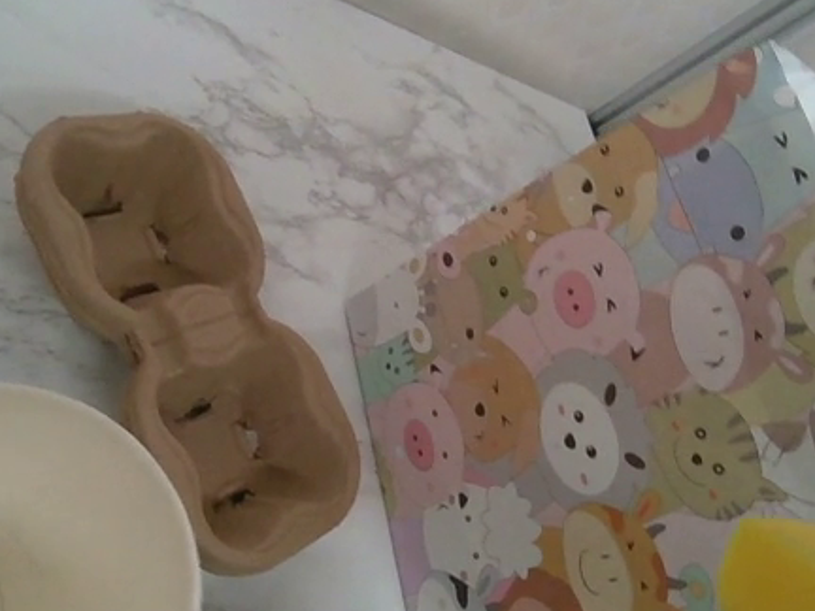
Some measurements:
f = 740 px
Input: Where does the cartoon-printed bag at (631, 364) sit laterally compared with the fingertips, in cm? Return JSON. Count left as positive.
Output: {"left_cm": -11.8}
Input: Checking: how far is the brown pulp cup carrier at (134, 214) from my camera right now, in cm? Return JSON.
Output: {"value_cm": 37.5}
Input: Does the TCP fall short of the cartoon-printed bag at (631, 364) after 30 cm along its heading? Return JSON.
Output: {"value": false}
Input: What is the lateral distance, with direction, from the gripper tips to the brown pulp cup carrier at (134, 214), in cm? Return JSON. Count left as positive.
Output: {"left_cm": 11.3}
